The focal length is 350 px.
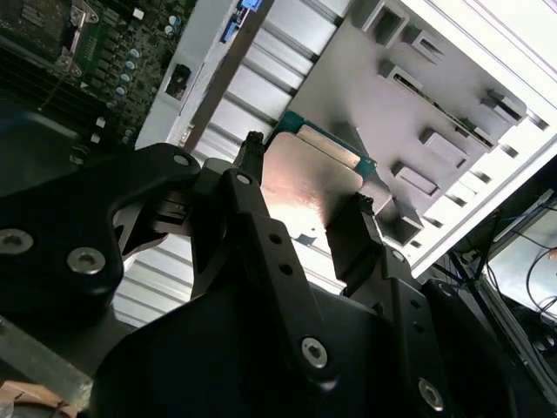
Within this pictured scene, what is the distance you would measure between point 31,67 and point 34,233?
1.190ft

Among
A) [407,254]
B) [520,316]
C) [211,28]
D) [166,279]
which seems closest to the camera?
[211,28]

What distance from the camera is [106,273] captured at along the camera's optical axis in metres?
0.06

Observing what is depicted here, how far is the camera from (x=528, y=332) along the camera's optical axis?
1.74 m

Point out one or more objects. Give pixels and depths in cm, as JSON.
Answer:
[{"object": "cpu", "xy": [305, 174], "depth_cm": 14.5}]

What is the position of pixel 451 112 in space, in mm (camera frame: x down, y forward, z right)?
(-101, 366, 186)

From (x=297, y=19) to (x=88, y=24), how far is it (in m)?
0.19

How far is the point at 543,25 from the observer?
326 millimetres

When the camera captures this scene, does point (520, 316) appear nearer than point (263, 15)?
No

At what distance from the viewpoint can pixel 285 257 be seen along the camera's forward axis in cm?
8.2

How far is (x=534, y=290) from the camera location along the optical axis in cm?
148.3

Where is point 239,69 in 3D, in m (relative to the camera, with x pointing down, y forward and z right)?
(-0.142, 0.354, -0.038)

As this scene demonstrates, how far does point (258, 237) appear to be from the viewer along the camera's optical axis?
0.08 meters

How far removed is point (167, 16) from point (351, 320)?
12.78 inches

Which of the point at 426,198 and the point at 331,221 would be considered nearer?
the point at 331,221

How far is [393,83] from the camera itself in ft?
1.15

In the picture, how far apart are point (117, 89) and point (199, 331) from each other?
0.34 meters

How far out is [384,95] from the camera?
14.10 inches
